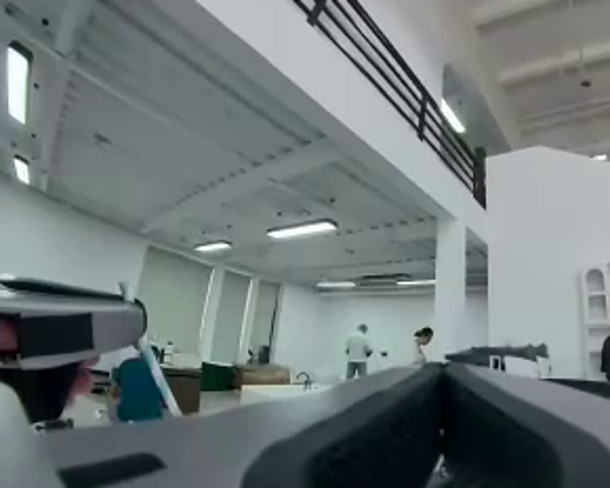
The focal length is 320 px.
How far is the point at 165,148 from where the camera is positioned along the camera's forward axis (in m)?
3.441

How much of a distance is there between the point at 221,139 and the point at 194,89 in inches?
26.02

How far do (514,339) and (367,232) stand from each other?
250.7 centimetres

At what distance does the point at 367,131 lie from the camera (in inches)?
84.86

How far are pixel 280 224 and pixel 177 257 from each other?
3569 millimetres

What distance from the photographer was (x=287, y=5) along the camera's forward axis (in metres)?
1.728

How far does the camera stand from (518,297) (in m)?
3.073

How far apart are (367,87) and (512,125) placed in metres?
5.134

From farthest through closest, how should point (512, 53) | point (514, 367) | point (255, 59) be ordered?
point (512, 53) → point (514, 367) → point (255, 59)

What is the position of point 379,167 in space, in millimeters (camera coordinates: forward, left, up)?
(2410, -554, 597)

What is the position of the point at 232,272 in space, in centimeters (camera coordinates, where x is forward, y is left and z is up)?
(805.6, 171.4, -66.5)

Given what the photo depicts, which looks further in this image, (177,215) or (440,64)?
(177,215)

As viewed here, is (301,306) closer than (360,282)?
No

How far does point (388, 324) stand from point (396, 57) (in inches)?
221.07

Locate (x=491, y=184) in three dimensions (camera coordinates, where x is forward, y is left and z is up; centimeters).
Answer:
(374.0, -245.8, 80.9)

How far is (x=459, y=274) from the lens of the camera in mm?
2985

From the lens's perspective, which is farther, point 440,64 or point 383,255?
point 383,255

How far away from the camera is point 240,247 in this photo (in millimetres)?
6688

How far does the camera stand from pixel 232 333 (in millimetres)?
7878

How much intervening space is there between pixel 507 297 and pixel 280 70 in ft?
10.879

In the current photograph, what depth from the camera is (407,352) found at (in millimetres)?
6425

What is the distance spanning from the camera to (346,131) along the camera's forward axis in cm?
207.5

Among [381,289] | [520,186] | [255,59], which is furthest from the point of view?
[381,289]
